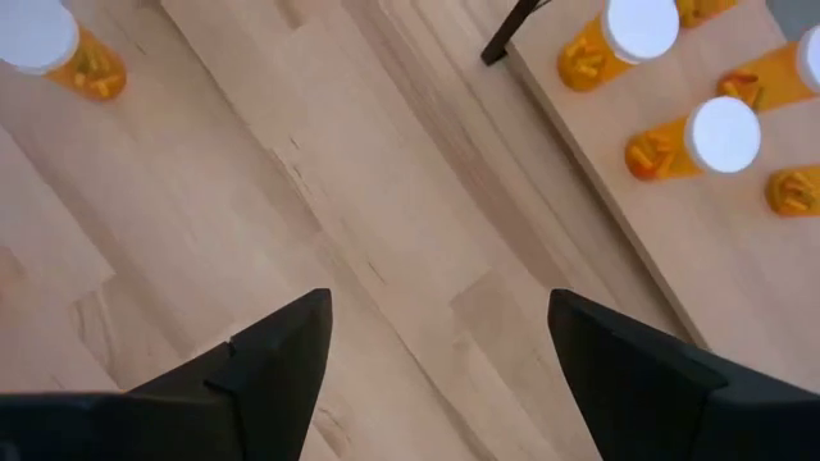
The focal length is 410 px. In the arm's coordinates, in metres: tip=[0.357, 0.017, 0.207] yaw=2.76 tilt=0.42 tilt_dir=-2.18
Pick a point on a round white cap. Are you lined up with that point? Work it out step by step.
Round white cap: at (638, 21)
Where the gripper would land: (393, 269)
Gap right in the image ~ 0.133 m
Gap up in the image ~ 0.147 m
Image right, in the arm's axes = (cos(yaw), sin(yaw)) = (cos(2.76), sin(2.76)) = (-0.928, 0.372)
Image up, in the arm's axes = (-sin(yaw), cos(yaw)) = (-0.372, -0.928)
Move = gap right * image right + gap up * image up = 0.133 * (-0.928, 0.372) + 0.147 * (-0.372, -0.928) = (-0.178, -0.087) m
Target = tip + move = (0.357, 0.017) + (-0.178, -0.087) = (0.179, -0.070) m
Length of the move = sqrt((-0.178)**2 + (-0.087)**2) = 0.198 m
Lined up (within 0.02 m)? 0.198 >= 0.02, so no
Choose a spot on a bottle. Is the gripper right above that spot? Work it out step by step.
Bottle: at (49, 46)
Where the gripper would land: (393, 269)
Gap right in the image ~ -0.204 m
Gap up in the image ~ 0.130 m
Image right, in the arm's axes = (cos(yaw), sin(yaw)) = (cos(2.76), sin(2.76)) = (-0.928, 0.372)
Image up, in the arm's axes = (-sin(yaw), cos(yaw)) = (-0.372, -0.928)
Move = gap right * image right + gap up * image up = -0.204 * (-0.928, 0.372) + 0.130 * (-0.372, -0.928) = (0.141, -0.197) m
Target = tip + move = (0.357, 0.017) + (0.141, -0.197) = (0.498, -0.180) m
Length of the move = sqrt(0.141**2 + (-0.197)**2) = 0.242 m
Lined up (within 0.02 m)? 0.242 >= 0.02, so no
